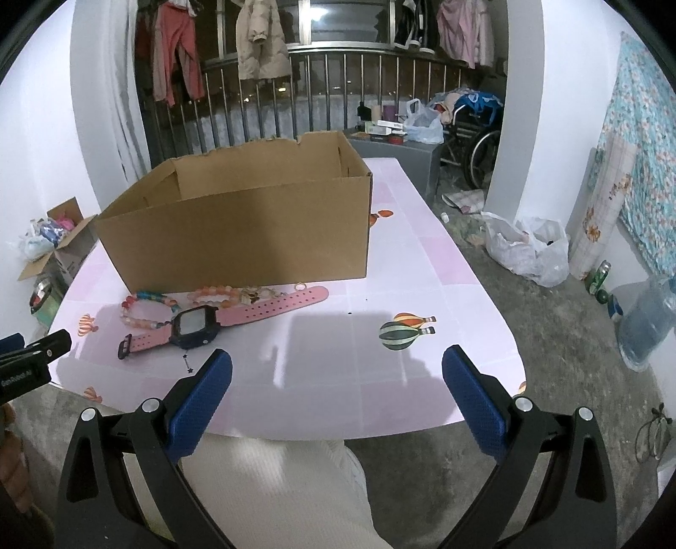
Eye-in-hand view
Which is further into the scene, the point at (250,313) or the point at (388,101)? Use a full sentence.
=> Ranking the point at (250,313) and the point at (388,101) by depth, the farther comes out as the point at (388,101).
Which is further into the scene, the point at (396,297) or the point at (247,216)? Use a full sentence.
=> Ranking the point at (396,297) and the point at (247,216) by depth, the farther comes out as the point at (396,297).
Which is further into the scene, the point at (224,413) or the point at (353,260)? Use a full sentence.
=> Ranking the point at (224,413) and the point at (353,260) by depth, the farther comes out as the point at (353,260).
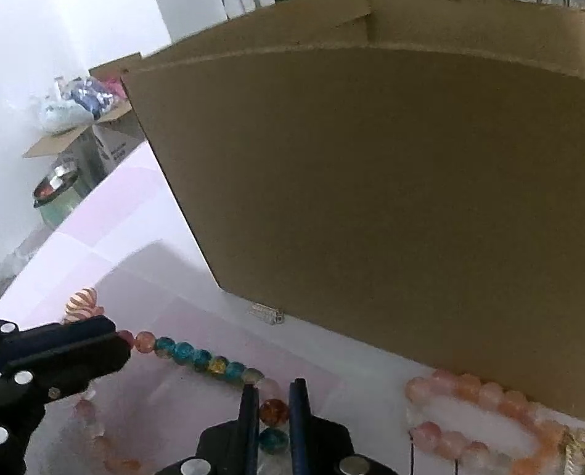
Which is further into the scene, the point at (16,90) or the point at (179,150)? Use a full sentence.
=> Ranking the point at (16,90) and the point at (179,150) by depth, the farther comes out as the point at (16,90).
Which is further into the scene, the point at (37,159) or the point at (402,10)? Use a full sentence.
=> Ranking the point at (37,159) and the point at (402,10) by depth, the farther comes out as the point at (37,159).
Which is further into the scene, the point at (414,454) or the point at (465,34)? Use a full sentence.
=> Ranking the point at (414,454) and the point at (465,34) by depth, the farther comes out as the point at (465,34).
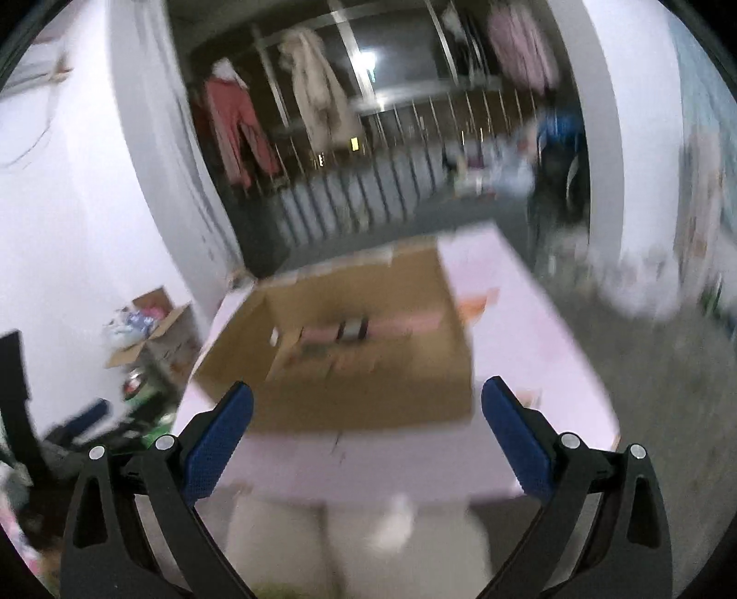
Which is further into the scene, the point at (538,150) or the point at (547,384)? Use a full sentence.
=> Ranking the point at (538,150) and the point at (547,384) by depth, the farther comes out as the point at (538,150).
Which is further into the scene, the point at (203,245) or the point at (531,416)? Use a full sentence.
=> Ranking the point at (203,245) and the point at (531,416) by depth, the farther comes out as the point at (203,245).
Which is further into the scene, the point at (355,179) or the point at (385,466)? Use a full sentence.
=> Ranking the point at (355,179) and the point at (385,466) by depth, the farther comes out as the point at (355,179).
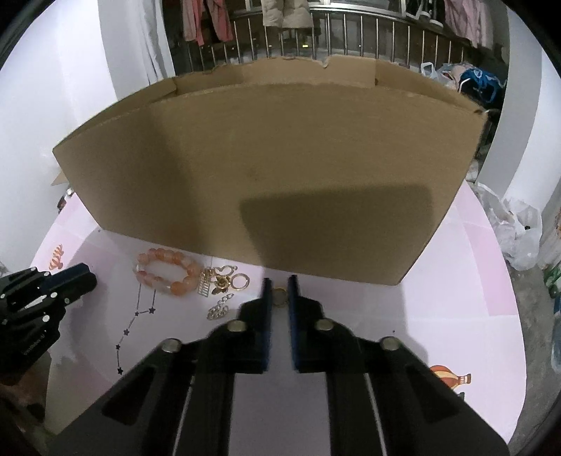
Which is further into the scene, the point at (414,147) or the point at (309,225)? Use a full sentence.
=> Ranking the point at (414,147) and the point at (309,225) by depth, the farther comes out as the point at (309,225).
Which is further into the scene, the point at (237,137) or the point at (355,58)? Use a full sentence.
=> Ranking the point at (237,137) and the point at (355,58) by depth, the farther comes out as the point at (355,58).
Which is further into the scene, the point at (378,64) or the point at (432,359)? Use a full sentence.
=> Ranking the point at (378,64) and the point at (432,359) by depth, the farther comes out as the point at (378,64).
